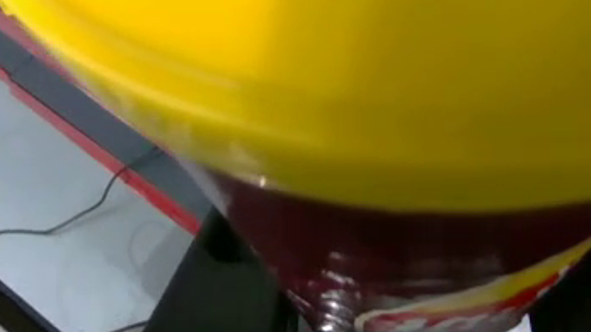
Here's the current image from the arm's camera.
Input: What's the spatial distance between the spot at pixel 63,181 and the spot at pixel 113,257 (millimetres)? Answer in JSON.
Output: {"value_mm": 234}
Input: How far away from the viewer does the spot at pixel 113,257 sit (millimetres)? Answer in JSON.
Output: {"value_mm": 1318}
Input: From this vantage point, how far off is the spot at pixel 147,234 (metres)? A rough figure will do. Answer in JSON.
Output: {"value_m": 1.32}
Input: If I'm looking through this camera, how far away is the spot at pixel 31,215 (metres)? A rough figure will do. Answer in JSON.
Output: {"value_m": 1.39}
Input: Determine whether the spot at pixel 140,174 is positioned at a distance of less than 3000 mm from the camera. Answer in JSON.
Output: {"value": true}
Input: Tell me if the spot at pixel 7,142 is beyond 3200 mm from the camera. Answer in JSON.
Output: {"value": false}
